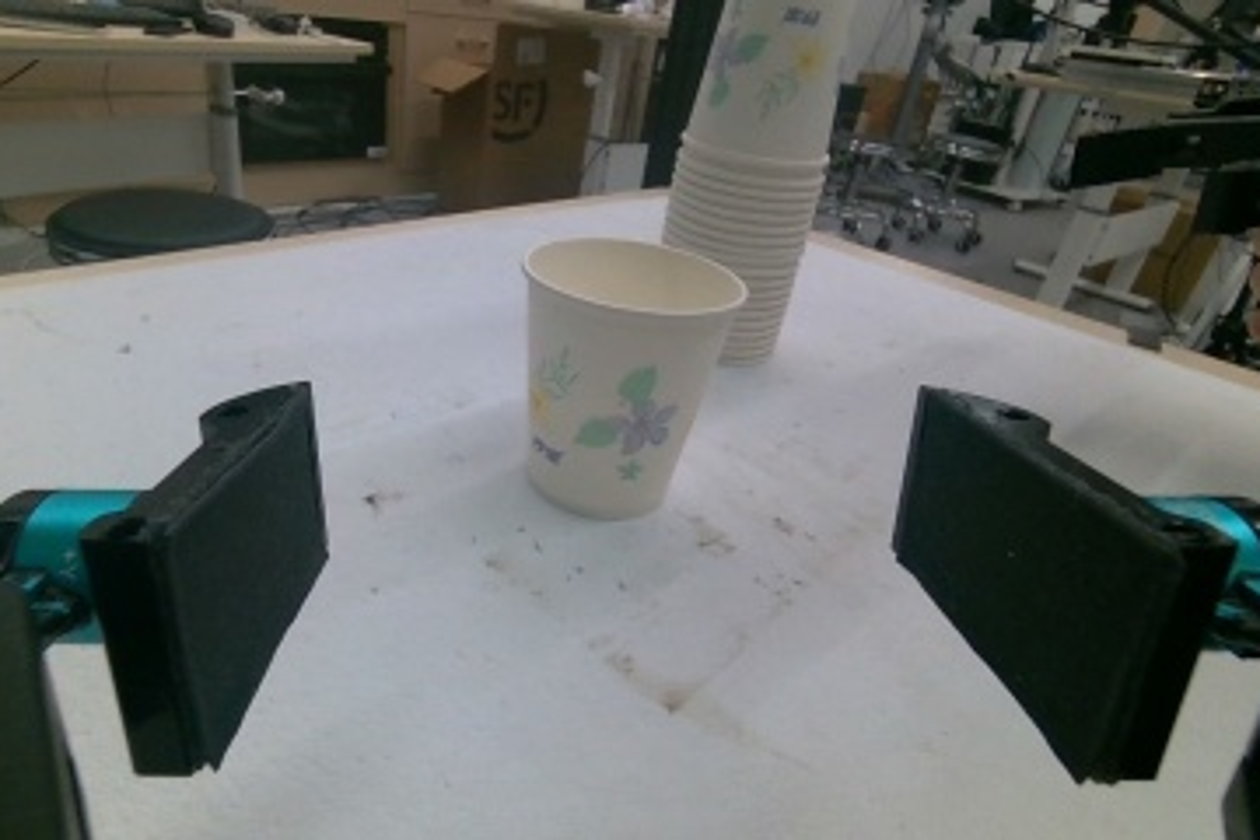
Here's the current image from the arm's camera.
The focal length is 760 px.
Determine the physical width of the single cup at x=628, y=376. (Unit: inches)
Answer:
About 2.3 in
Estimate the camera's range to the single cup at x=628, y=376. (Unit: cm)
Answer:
About 23.1 cm
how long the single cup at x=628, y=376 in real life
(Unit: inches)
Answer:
About 3.9 in
